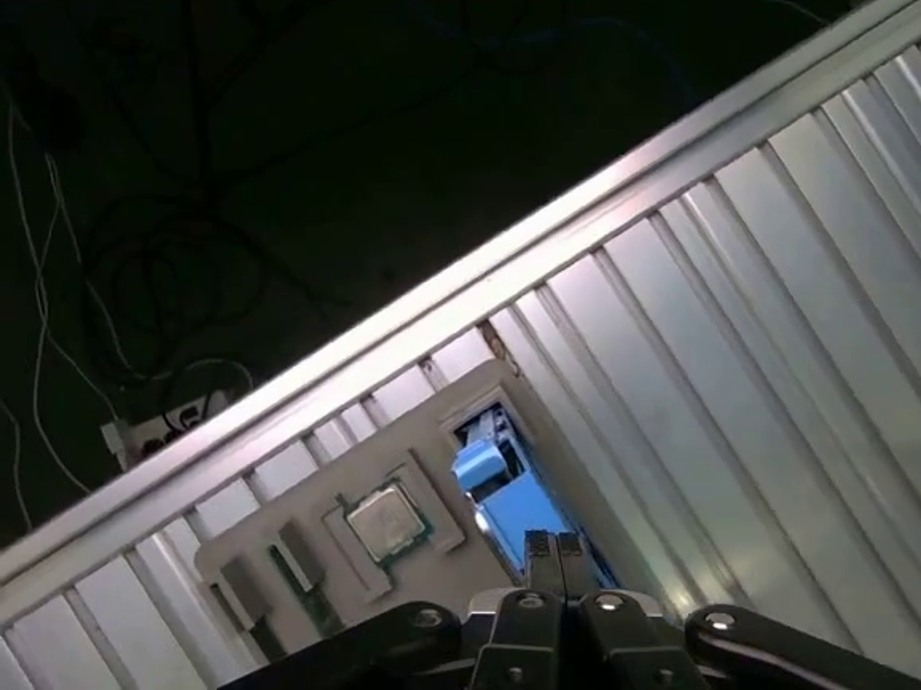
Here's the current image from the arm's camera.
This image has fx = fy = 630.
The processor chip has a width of 34 millimeters.
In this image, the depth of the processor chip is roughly 341 millimeters.
